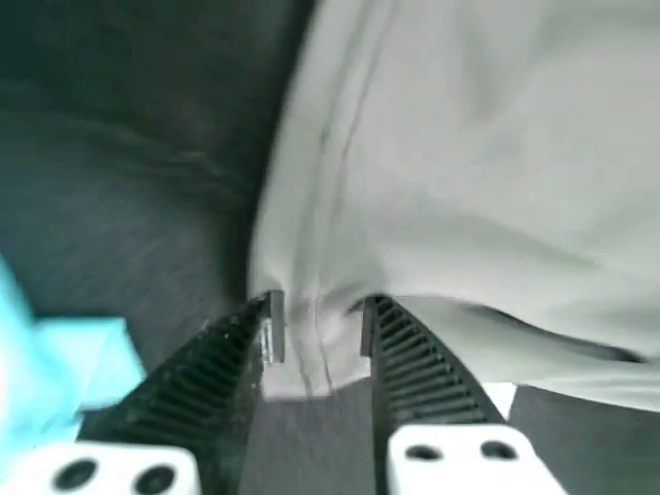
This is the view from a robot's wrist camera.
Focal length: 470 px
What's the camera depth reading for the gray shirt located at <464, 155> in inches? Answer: Around 5.2 inches.
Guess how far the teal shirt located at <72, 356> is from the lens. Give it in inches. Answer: Around 6.1 inches.
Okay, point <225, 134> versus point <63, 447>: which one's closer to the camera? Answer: Point <63, 447>.
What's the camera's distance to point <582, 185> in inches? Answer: Around 5.3 inches.
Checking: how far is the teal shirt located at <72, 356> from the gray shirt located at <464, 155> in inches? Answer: Around 5.5 inches.
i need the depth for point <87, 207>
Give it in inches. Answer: Around 5.6 inches.
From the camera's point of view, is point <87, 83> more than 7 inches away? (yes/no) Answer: No.
